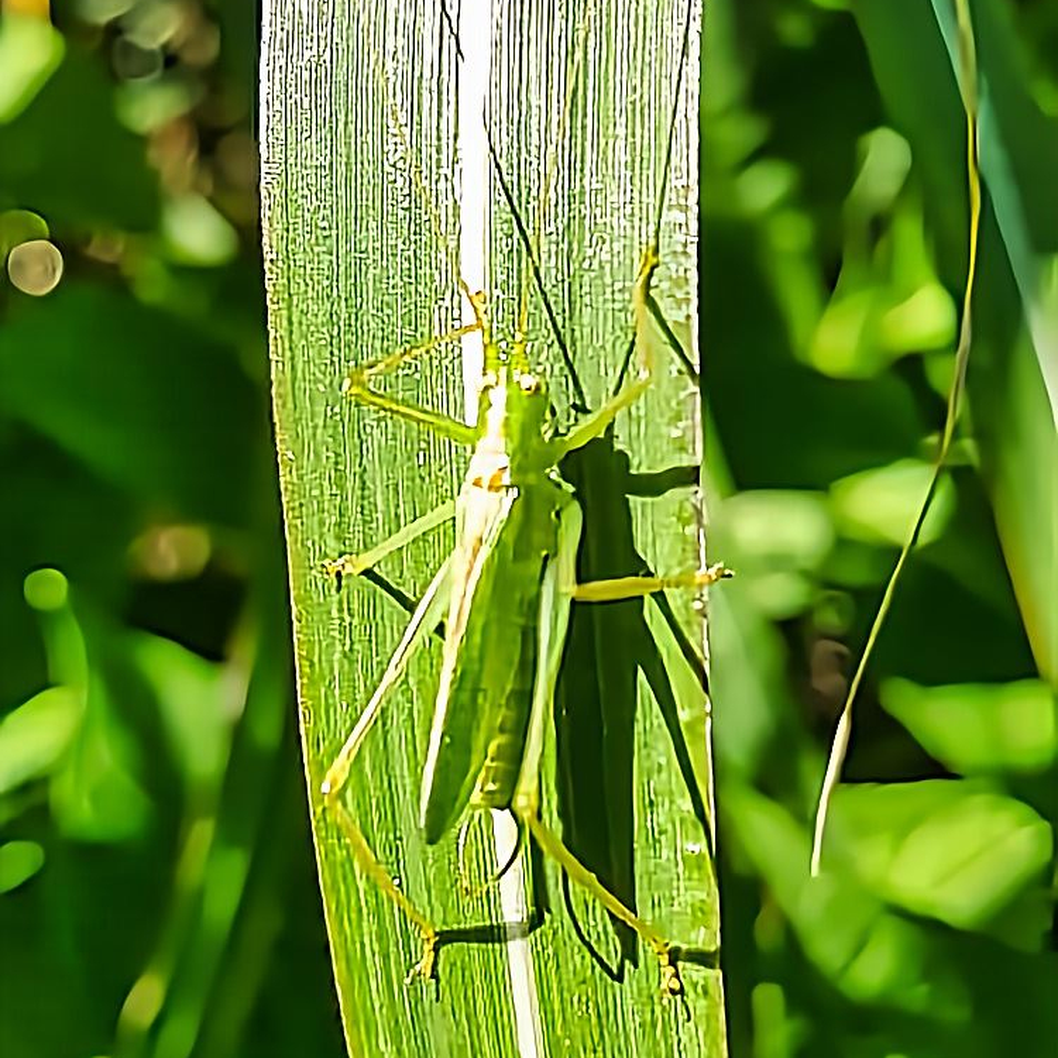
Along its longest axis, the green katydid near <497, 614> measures 3 cm.
